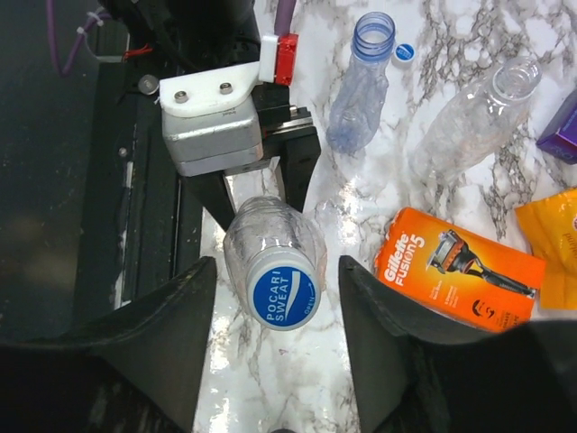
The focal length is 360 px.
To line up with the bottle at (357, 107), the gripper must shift right.
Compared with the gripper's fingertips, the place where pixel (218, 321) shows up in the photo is lower.
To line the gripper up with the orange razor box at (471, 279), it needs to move 21.9 centimeters to the right.
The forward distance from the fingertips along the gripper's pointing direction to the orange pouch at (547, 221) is 16.7 centimeters.
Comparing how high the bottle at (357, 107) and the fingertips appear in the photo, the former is higher.
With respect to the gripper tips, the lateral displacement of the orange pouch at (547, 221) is 29.5 centimeters to the right.
